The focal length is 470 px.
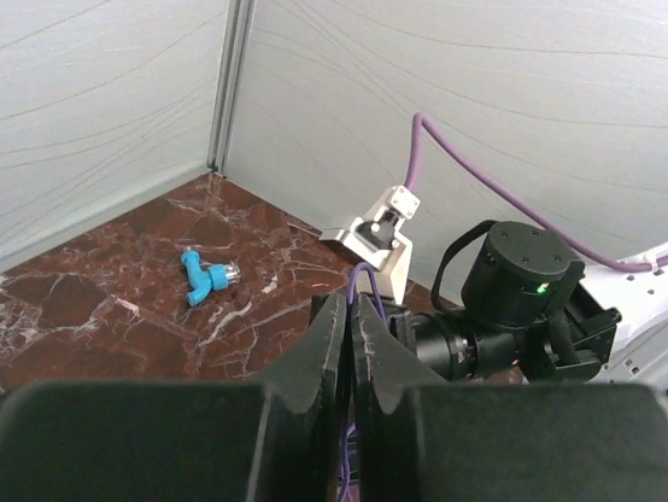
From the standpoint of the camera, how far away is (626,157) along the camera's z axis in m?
0.683

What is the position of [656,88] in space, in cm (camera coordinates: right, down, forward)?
(44.7, -22.5, 62.8)

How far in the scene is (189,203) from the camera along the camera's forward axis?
34.06 inches

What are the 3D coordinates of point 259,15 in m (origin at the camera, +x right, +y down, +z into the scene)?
(-0.133, -0.423, 0.840)

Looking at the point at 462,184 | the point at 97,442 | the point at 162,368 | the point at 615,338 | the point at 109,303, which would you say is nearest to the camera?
the point at 97,442

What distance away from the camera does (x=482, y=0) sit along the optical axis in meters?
0.672

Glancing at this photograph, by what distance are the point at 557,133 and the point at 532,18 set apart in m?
0.172

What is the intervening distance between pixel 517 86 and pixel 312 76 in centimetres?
35.6

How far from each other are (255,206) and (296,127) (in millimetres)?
173

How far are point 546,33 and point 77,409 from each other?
77.1 cm

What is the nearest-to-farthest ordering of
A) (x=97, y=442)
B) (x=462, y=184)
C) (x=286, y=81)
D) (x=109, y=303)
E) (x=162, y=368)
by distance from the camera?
(x=97, y=442)
(x=162, y=368)
(x=109, y=303)
(x=462, y=184)
(x=286, y=81)

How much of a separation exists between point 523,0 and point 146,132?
24.53 inches

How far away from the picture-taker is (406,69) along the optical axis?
0.767 metres

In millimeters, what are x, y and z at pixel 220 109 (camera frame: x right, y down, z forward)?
(-228, -283, 944)

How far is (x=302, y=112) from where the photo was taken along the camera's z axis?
891 millimetres

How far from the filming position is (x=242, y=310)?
0.701m

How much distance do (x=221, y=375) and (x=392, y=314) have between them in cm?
37.6

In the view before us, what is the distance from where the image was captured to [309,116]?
34.98 inches

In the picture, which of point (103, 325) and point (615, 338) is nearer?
point (615, 338)

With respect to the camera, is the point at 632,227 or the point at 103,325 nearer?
the point at 103,325

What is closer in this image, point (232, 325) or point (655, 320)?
point (655, 320)

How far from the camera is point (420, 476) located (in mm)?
31

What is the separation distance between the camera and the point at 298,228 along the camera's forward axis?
2.948 ft
